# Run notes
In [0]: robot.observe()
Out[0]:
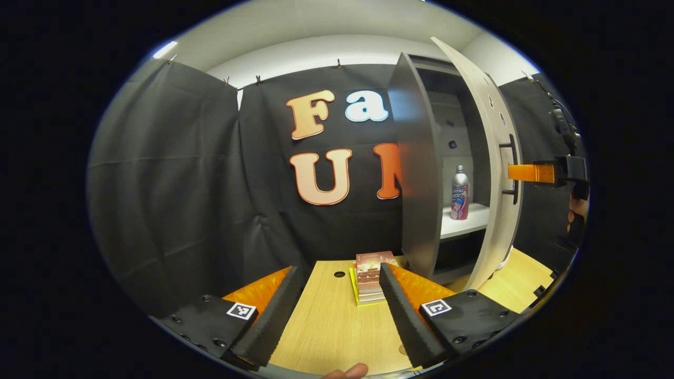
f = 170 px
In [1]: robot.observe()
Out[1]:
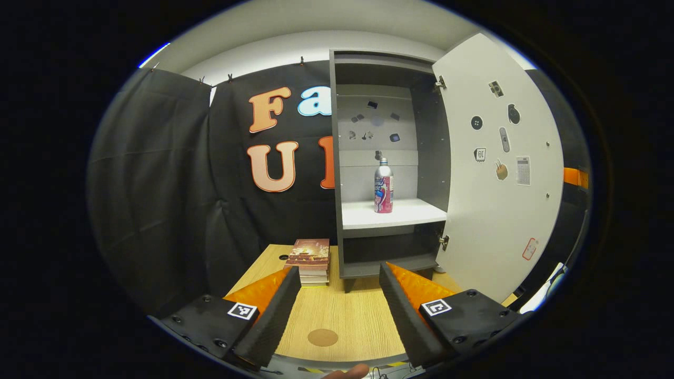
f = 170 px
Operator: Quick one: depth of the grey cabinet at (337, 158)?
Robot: Roughly 16.0 inches.
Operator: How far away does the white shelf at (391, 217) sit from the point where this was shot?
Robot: Roughly 19.0 inches.
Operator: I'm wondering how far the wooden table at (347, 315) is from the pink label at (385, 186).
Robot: Roughly 19.9 inches.
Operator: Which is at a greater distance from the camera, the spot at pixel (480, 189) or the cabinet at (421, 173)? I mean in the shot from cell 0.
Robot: The spot at pixel (480, 189).
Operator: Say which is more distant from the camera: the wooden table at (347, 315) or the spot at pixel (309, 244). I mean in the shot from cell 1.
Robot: The spot at pixel (309, 244).
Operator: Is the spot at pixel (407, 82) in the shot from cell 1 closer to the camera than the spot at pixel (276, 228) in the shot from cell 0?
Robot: Yes.
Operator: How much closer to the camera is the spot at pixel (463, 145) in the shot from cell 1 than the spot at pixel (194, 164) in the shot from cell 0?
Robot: 7.0 inches.
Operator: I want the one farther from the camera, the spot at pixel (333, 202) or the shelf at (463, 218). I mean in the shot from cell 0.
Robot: The spot at pixel (333, 202).
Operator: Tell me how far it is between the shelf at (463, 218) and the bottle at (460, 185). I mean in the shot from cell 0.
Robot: Roughly 5.0 inches.
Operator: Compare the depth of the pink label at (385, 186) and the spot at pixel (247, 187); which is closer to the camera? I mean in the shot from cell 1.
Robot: The pink label at (385, 186).
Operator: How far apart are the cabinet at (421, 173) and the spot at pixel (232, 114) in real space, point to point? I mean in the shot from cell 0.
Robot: Roughly 41.3 inches.
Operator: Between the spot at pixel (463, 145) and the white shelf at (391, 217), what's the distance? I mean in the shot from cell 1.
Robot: Roughly 12.7 inches.
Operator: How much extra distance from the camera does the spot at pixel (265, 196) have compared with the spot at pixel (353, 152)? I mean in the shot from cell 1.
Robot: Roughly 8.8 inches.
